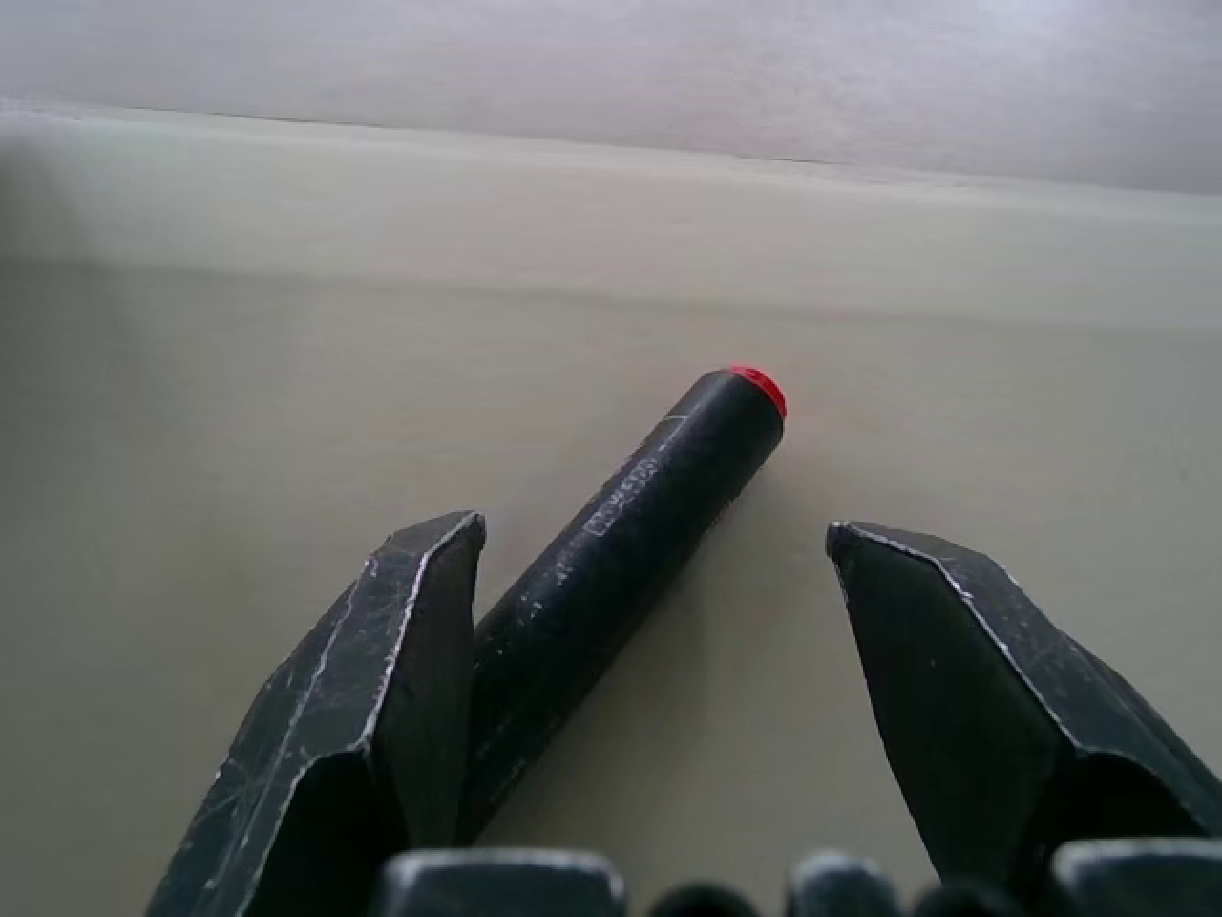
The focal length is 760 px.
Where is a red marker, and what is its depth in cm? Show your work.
Location: (631, 514)
Endpoints: (544, 550), (638, 624)
Size in pixels = sqrt((638 - 544)^2 + (624 - 550)^2) = 120 px
True size: about 1.8 cm
Depth = focal length * true size / size in pixels = 760 * 1.8 / 120 = 11.4 cm
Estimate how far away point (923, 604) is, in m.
0.08
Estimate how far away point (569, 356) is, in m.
0.15
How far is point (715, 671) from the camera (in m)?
0.12
